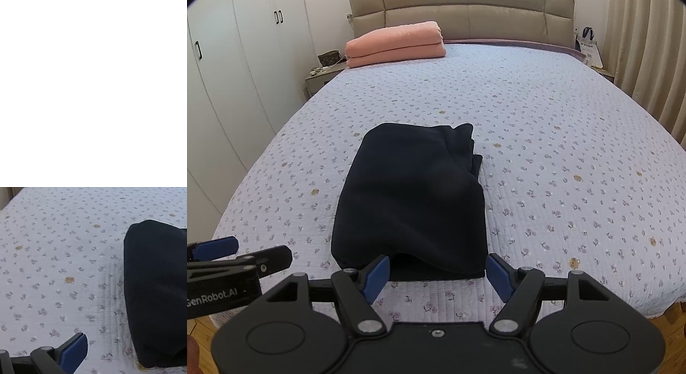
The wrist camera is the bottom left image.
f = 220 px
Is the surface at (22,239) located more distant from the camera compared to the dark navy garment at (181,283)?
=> Yep.
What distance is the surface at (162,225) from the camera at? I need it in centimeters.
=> About 46.3 centimeters from the camera.
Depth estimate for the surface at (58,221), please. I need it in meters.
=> Somewhere near 0.673 meters.
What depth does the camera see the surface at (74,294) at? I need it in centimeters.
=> About 44.8 centimeters from the camera.
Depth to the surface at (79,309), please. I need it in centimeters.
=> It's roughly 42.1 centimeters from the lens.
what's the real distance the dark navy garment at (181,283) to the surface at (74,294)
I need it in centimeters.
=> Approximately 21.7 centimeters.
